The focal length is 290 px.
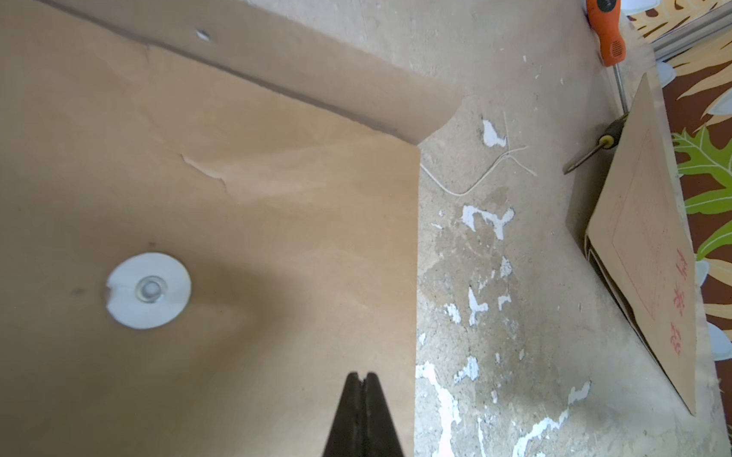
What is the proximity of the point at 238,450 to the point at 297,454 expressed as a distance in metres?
0.024

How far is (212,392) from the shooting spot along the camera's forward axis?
10.7cm

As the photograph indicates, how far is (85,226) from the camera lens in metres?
0.094

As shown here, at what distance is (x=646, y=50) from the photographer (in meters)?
0.541

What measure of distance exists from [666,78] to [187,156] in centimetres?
90.8

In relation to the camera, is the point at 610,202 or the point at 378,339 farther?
the point at 610,202

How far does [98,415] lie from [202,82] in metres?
0.116

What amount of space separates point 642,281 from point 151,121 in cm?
46.9

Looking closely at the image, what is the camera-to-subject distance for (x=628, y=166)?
0.313 metres

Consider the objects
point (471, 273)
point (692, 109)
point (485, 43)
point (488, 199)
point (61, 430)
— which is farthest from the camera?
point (692, 109)

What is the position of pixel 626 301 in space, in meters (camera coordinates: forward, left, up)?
(0.302, -0.272, -0.071)

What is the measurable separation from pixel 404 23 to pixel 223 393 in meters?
0.223

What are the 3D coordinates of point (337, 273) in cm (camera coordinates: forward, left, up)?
(13.9, 1.4, -2.0)

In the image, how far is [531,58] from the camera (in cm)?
28.5

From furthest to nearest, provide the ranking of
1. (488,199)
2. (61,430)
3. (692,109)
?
(692,109) → (488,199) → (61,430)

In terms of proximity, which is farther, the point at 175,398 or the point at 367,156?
the point at 367,156

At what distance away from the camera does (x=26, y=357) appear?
84 millimetres

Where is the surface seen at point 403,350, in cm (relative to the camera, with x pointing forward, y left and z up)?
(15.0, -2.0, -5.9)

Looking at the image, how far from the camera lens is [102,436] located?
0.298 ft

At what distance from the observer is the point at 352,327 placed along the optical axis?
139 millimetres

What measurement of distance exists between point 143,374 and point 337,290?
0.248 ft

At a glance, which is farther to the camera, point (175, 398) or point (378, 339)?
point (378, 339)

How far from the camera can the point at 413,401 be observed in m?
0.149
